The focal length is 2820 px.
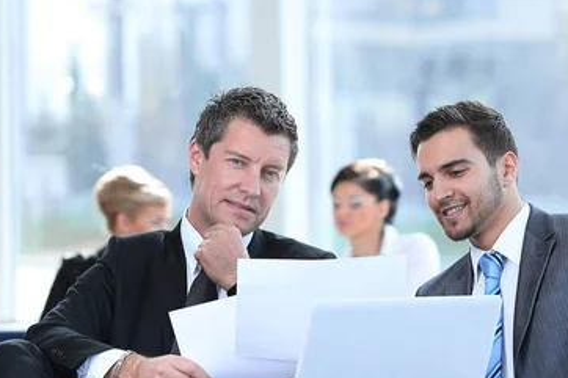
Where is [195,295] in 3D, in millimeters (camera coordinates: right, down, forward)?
(-161, 194, 5124)

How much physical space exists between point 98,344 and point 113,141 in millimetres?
9303

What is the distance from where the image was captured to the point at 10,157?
14.1 metres

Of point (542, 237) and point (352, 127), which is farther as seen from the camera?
point (352, 127)

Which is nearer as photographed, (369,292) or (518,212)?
(369,292)

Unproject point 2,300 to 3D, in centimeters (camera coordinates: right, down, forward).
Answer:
(-141, 56, 1408)

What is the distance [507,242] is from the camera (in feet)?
17.6

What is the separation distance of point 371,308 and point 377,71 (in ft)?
32.4

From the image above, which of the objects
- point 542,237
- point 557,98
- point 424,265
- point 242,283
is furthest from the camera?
point 557,98

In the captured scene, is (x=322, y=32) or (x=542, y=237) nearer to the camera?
(x=542, y=237)

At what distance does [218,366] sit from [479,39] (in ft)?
30.5

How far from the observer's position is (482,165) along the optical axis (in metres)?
5.34

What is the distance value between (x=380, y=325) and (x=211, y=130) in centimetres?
140

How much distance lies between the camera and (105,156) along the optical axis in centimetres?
1412

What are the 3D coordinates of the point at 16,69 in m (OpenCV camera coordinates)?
(-1.35, -0.60, 14.18)

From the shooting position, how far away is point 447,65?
1362 cm

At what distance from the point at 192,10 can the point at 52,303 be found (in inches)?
225

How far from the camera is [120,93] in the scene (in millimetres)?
14111

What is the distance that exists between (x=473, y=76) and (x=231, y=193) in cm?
842

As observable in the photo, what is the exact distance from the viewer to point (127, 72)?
14.1m

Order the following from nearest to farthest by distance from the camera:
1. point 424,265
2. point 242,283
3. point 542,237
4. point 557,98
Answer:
point 242,283
point 542,237
point 424,265
point 557,98

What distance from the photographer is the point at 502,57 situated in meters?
13.5

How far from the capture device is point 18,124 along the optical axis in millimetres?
14219
